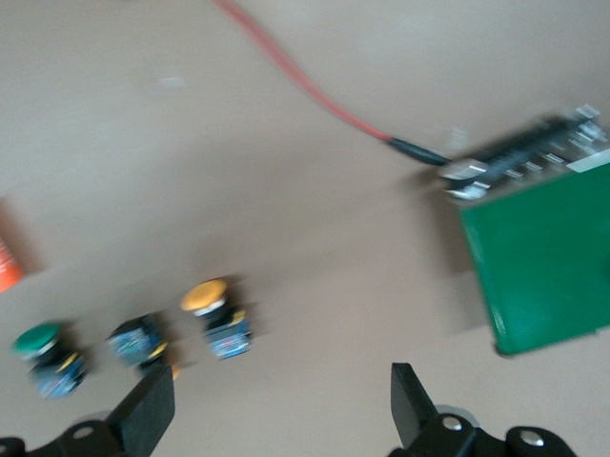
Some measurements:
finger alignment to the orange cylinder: left: 28.1cm, then up: 0.5cm
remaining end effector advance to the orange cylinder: 19.6cm
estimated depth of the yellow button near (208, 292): 35.9cm
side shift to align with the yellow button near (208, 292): left: 8.7cm
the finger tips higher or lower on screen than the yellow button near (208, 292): lower
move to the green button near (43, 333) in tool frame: left: 27.1cm, then down: 6.5cm, then forward: 21.9cm
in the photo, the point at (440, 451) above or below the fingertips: below
